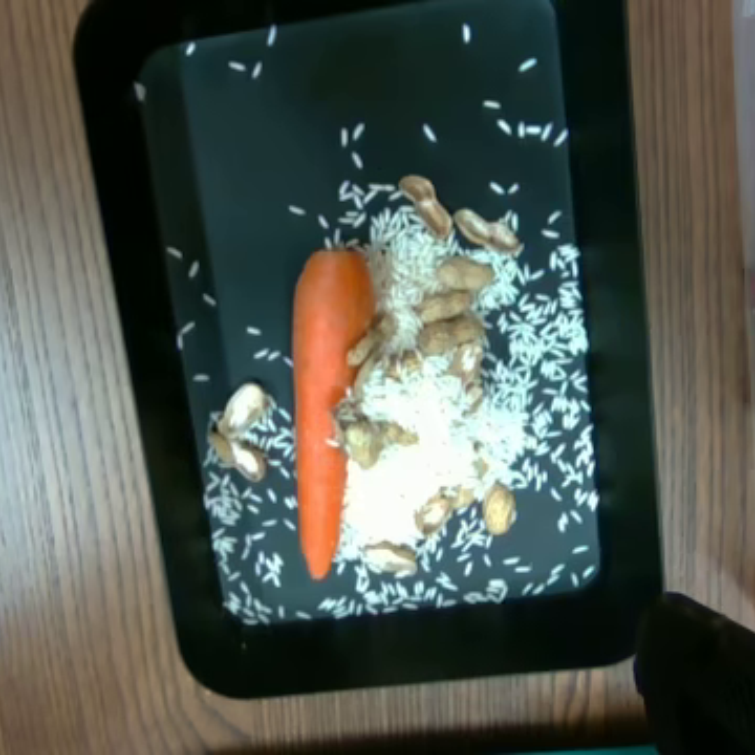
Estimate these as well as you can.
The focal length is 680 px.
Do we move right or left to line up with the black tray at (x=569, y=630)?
I'm going with right.
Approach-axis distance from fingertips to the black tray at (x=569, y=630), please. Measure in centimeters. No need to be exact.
14 centimeters.
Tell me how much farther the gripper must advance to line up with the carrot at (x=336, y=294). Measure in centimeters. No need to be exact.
The carrot at (x=336, y=294): 17 centimeters.
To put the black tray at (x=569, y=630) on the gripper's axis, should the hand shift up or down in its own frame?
You'd move down.
